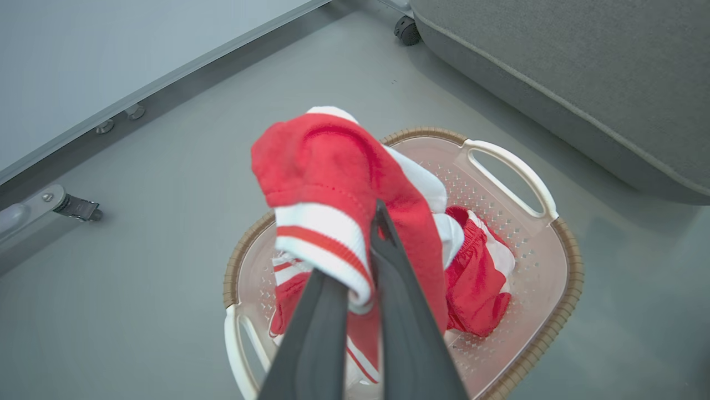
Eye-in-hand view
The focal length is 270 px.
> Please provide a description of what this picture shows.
The picture shows a dark gripper holding a red and white garment above a laundry basket containing similar clothing, on a plain grey floor with pieces of furniture nearby.
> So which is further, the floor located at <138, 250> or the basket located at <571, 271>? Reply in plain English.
Between the basket located at <571, 271> and the floor located at <138, 250>, the one that lies farther from the camera is the floor.
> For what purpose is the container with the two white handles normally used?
It is normally used for holding and carrying laundry.
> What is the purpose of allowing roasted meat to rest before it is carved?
Resting helps the meat retain its juices when it is cut.
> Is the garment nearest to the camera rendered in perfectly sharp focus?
No, it appears somewhat blurred.
